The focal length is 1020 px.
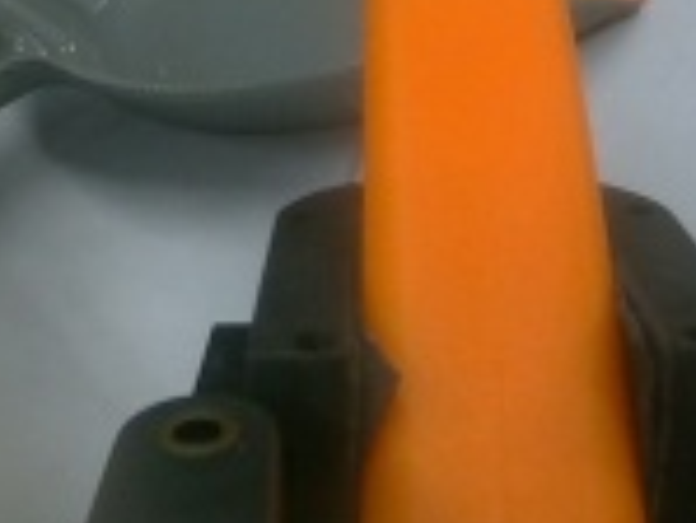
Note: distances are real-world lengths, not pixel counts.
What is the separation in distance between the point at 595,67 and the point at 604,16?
0.053 ft

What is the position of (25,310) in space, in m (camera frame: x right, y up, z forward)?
(-0.078, -0.012, 0.250)

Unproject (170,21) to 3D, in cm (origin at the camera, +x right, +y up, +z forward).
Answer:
(-5.6, 7.6, 32.0)

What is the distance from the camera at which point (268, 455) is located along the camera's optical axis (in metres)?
0.068

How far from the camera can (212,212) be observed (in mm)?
260

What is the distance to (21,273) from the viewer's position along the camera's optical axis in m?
0.259

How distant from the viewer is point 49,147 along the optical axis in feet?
0.959

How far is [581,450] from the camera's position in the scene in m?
0.075

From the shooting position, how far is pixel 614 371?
0.261ft

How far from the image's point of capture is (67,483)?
0.704 ft

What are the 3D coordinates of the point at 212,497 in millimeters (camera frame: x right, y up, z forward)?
(-8, -15, 64)

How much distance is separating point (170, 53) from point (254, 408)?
0.821 ft

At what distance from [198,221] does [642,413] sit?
7.61 inches

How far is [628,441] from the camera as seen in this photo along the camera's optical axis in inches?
3.06

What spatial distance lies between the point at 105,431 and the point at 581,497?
16.4cm

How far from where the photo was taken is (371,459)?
0.079 m

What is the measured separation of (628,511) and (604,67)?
212 millimetres
